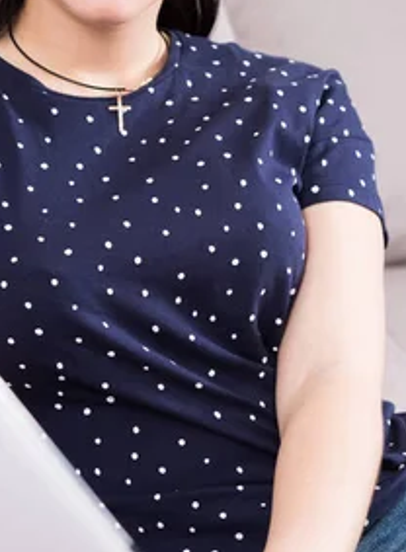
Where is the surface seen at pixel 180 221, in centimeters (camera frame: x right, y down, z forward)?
(-2, -4, 129)

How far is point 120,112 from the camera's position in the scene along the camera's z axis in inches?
53.4

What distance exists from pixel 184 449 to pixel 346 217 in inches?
9.3

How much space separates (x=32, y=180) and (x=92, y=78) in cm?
14

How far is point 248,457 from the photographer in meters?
1.28

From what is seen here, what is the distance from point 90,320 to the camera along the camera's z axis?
1.24 m

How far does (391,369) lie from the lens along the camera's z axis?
169 cm

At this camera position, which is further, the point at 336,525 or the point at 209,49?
the point at 209,49

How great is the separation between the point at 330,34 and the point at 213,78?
53cm

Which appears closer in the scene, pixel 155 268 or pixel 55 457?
pixel 55 457

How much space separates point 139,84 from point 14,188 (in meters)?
0.18

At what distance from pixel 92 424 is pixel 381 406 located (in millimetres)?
241

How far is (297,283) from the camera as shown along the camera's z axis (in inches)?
52.7

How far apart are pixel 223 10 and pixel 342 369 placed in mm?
618

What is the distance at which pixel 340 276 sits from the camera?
1331 millimetres

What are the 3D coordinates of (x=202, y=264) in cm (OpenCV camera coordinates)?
(0, -1, 128)

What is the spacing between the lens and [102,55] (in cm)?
139

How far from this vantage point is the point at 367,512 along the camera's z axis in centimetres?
128

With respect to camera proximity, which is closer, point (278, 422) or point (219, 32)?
point (278, 422)

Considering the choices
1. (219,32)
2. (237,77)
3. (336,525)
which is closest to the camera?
(336,525)

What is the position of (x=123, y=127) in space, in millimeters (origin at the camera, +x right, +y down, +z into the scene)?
(-59, -112, 1348)

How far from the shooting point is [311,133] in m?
1.41

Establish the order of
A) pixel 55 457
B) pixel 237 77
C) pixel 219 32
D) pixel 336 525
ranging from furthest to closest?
1. pixel 219 32
2. pixel 237 77
3. pixel 336 525
4. pixel 55 457
